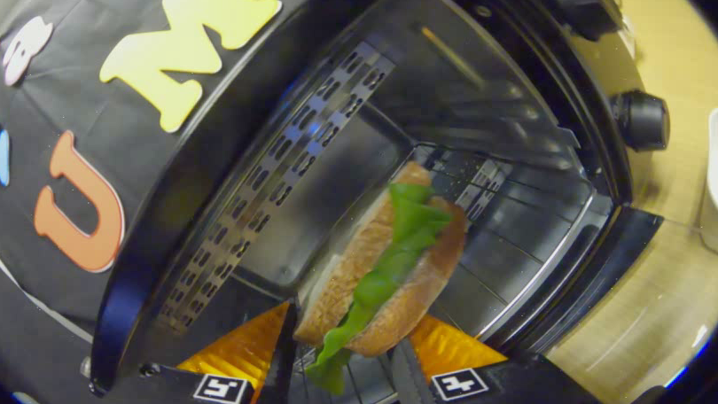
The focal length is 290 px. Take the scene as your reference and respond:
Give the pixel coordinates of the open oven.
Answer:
(464, 97)

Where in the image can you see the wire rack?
(508, 221)

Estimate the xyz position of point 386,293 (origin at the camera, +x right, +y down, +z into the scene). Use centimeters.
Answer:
(1.1, 3.9, 10.3)

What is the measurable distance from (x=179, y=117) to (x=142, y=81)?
0.435 feet

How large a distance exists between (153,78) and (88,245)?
0.456 m

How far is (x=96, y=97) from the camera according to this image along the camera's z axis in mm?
356

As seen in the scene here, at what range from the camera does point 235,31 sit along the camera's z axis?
1.287 ft

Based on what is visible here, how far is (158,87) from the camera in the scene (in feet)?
1.287

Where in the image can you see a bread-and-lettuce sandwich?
(388,267)

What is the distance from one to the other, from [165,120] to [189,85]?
8.7cm

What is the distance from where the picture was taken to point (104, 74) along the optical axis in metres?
0.349

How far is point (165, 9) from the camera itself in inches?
13.43

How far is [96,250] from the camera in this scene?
0.428 m

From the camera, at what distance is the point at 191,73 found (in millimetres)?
402

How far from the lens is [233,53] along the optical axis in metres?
0.408

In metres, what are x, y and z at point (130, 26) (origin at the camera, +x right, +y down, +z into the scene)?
(-0.465, -0.424, 0.332)

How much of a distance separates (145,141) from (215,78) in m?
0.191
